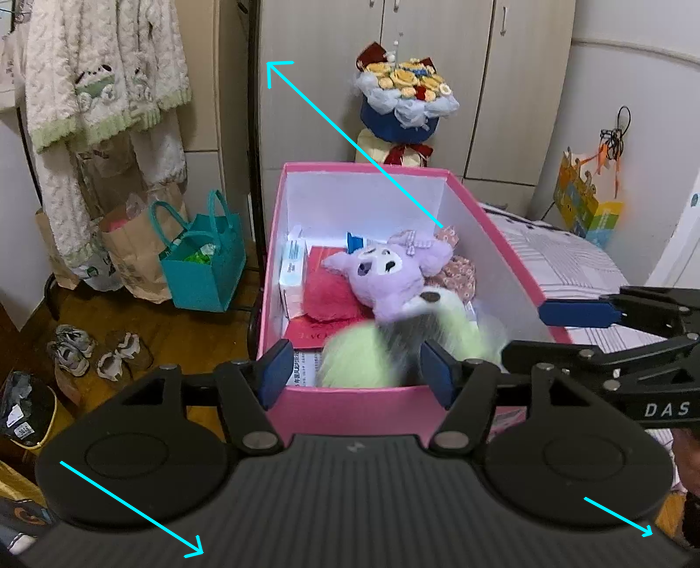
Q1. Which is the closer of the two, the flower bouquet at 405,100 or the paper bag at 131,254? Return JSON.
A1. {"value": "flower bouquet"}

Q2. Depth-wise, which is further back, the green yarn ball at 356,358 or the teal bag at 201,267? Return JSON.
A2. {"value": "teal bag"}

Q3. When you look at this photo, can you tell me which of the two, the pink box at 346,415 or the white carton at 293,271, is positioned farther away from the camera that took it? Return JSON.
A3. {"value": "white carton"}

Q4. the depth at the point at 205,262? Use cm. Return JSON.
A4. {"value_cm": 90.8}

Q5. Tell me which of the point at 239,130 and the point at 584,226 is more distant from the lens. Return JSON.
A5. {"value": "point at 239,130"}

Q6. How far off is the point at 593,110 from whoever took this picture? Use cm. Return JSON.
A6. {"value_cm": 77.6}

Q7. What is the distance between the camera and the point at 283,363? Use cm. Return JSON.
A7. {"value_cm": 12.4}

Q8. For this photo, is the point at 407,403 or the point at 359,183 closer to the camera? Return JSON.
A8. {"value": "point at 407,403"}

